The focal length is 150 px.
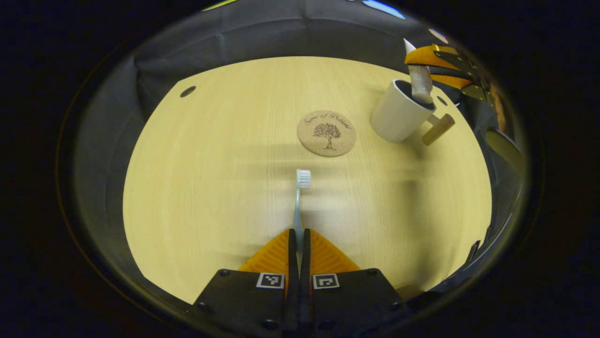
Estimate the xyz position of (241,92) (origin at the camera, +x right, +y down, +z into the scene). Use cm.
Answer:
(-9.3, -14.7, 19.7)

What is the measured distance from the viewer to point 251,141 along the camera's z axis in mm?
175

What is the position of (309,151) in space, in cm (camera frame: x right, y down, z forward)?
(1.2, -3.0, 17.7)

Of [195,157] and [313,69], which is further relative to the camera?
[313,69]

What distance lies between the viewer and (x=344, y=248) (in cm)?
14.4

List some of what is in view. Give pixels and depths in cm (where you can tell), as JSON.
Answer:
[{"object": "pale wooden desk", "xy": [211, 188], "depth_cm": 15.9}, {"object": "short wooden peg handle", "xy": [439, 129]}, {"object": "tree", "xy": [326, 133]}]

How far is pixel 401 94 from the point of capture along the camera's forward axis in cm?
10.9

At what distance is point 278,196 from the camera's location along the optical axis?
162 mm

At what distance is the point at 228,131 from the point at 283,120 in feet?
0.247

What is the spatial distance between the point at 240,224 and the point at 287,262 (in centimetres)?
8.9

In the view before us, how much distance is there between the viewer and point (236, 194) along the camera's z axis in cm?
16.0

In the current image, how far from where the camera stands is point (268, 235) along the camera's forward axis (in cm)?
14.9

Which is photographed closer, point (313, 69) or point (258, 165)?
point (258, 165)

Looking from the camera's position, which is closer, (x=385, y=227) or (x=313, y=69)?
(x=385, y=227)

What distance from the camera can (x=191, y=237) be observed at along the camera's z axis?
0.140 metres

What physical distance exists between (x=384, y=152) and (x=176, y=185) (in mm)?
288

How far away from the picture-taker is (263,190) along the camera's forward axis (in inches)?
6.43

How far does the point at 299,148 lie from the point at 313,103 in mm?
81
